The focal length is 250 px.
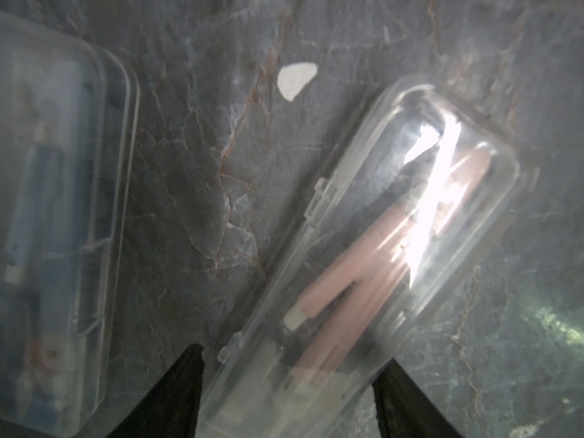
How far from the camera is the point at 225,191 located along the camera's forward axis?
0.267 ft

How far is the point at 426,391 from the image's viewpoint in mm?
100

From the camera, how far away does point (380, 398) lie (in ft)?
0.269

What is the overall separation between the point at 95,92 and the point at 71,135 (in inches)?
0.63

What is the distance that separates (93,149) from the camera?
78 millimetres

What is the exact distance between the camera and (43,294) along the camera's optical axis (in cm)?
9.3

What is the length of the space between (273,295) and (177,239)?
0.130 ft

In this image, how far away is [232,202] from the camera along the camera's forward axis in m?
0.082

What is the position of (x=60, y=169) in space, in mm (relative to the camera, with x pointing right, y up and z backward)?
(-78, 16, -80)

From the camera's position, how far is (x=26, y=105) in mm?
75

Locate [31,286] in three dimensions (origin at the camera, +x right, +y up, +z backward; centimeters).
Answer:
(-10.1, -2.4, -9.3)

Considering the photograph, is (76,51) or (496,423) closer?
(76,51)

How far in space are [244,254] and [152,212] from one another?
0.115ft

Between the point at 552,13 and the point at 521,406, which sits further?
the point at 521,406

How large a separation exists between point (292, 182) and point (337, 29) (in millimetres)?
42

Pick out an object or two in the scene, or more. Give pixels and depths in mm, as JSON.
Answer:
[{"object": "blue compass", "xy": [37, 227], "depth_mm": 86}]

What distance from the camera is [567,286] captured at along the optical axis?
85 mm
